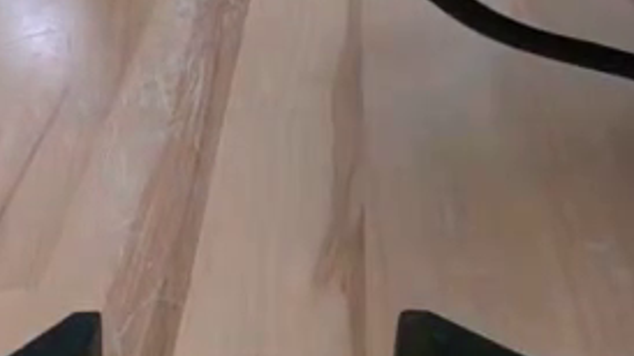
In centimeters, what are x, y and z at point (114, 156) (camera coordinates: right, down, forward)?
(-7.1, -0.8, 25.5)

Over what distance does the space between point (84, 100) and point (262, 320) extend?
0.141 metres

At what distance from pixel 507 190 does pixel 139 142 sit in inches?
4.82

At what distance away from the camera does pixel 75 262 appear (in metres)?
0.215

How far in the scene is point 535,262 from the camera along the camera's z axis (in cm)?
19.4

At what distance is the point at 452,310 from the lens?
7.31 inches

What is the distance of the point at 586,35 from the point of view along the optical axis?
10.53 inches

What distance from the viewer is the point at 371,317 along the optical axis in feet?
0.614

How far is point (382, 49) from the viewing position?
0.918 feet

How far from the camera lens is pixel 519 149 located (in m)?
0.228

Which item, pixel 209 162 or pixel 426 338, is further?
pixel 209 162

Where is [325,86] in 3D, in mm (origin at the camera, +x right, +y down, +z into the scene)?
(1, -32, 267)

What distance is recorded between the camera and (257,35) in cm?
30.4

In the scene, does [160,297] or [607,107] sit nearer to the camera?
[160,297]

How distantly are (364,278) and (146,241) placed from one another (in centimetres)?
6.6

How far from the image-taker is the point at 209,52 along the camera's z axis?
299 mm

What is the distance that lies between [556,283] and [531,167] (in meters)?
0.043

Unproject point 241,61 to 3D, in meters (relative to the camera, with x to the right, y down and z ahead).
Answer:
(-0.030, -0.045, 0.290)

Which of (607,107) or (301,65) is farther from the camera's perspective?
(301,65)

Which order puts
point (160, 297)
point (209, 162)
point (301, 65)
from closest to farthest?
point (160, 297) → point (209, 162) → point (301, 65)

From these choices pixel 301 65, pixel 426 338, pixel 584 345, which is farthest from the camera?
pixel 301 65

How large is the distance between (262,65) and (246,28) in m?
0.033

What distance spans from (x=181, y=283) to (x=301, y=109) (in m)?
0.083
